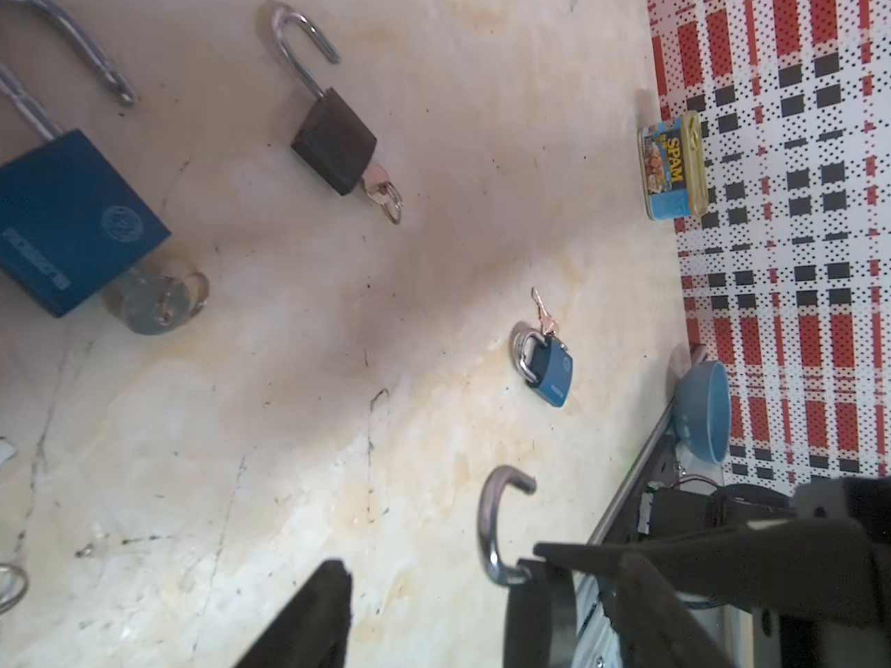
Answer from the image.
| in-plane offset from the tool axis to the dark padlock @ column 332, row 143 | 6.0 centimetres left; 6.2 centimetres up |
| the dark padlock @ column 332, row 143 forward distance from tips along the gripper's axis | 14.3 centimetres |
| the small blue padlock @ column 544, row 368 distance from fingertips | 22.9 centimetres |
